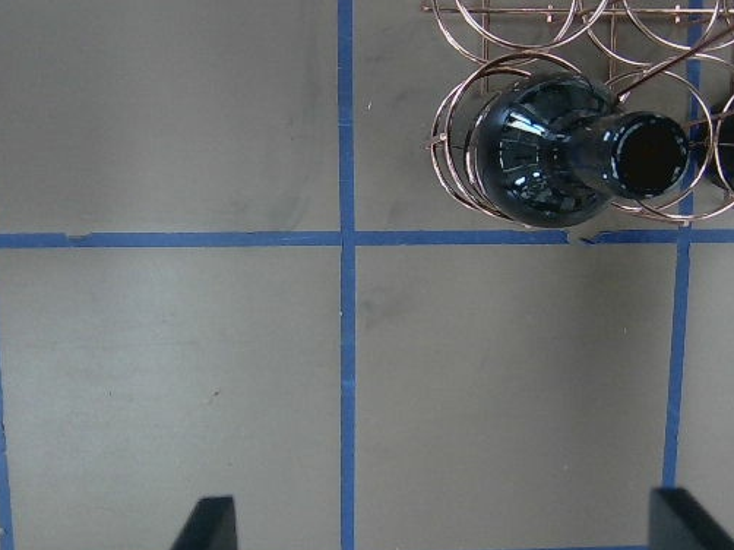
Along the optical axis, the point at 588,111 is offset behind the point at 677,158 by 6.9 cm.
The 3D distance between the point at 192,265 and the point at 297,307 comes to 7.7 cm.
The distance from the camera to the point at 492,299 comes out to 47.4 cm.
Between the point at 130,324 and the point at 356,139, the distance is 20.1 cm.
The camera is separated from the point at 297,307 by 47.4 cm.
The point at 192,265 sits 46.8 cm from the camera.
